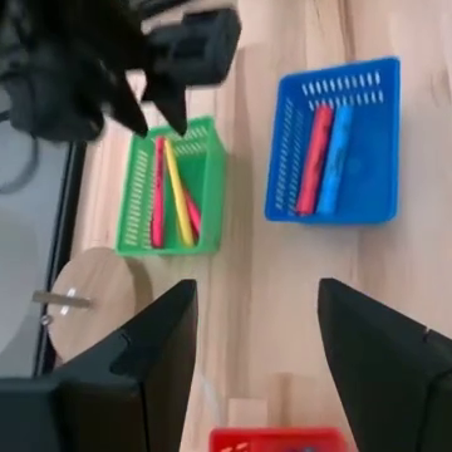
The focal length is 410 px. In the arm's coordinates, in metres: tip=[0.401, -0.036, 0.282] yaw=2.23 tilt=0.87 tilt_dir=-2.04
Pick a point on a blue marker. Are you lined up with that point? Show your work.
Blue marker: pixel (344, 112)
Spot straight below the gripper: (390, 373)
Gap right in the picture ≈ -0.001 m
Gap up in the picture ≈ 0.249 m
Picture right, in the arm's axes = (cos(yaw), sin(yaw)) = (cos(2.23), sin(2.23)) = (-0.612, 0.790)
Picture up, in the arm's axes = (-sin(yaw), cos(yaw)) = (-0.790, -0.612)
Move = gap right × picture right + gap up × picture up = -0.001 × (-0.612, 0.790) + 0.249 × (-0.790, -0.612) = (-0.196, -0.153) m
Goal = tip + move = (0.401, -0.036) + (-0.196, -0.153) = (0.205, -0.189) m
Length of the move = √((-0.196)² + (-0.153)²) = 0.249 m
Lined up (within 0.02 m)? 0.249 ≥ 0.02, so no
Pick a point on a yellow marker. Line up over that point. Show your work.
Yellow marker: pixel (183, 220)
Spot straight below the gripper: (390, 373)
Gap right in the picture ≈ -0.194 m
Gap up in the picture ≈ 0.171 m
Picture right, in the arm's axes = (cos(yaw), sin(yaw)) = (cos(2.23), sin(2.23)) = (-0.612, 0.790)
Picture up, in the arm's axes = (-sin(yaw), cos(yaw)) = (-0.790, -0.612)
Move = gap right × picture right + gap up × picture up = -0.194 × (-0.612, 0.790) + 0.171 × (-0.790, -0.612) = (-0.016, -0.258) m
Goal = tip + move = (0.401, -0.036) + (-0.016, -0.258) = (0.385, -0.294) m
Length of the move = √((-0.016)² + (-0.258)²) = 0.258 m
Lined up before the move (within 0.02 m)? 0.258 ≥ 0.02, so no
